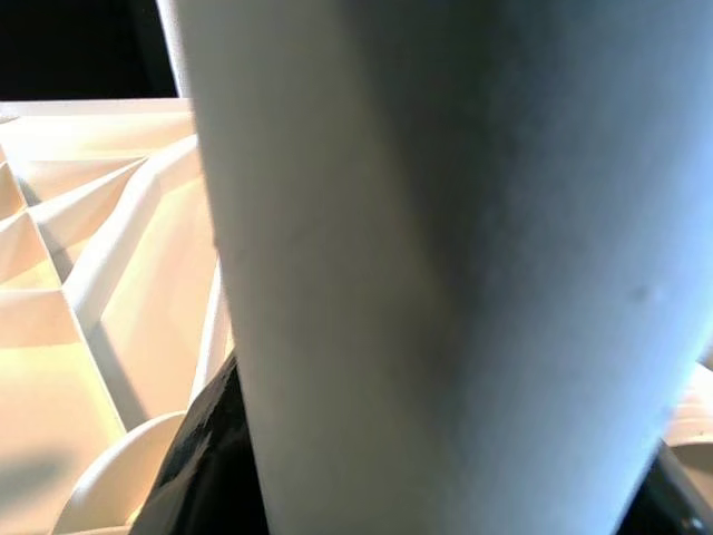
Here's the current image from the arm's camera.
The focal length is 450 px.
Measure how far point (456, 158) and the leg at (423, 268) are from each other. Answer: 1.2 cm
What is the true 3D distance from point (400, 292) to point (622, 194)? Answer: 2.6 cm
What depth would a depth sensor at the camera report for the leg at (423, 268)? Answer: 5.0 cm
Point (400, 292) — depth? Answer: 5.1 cm
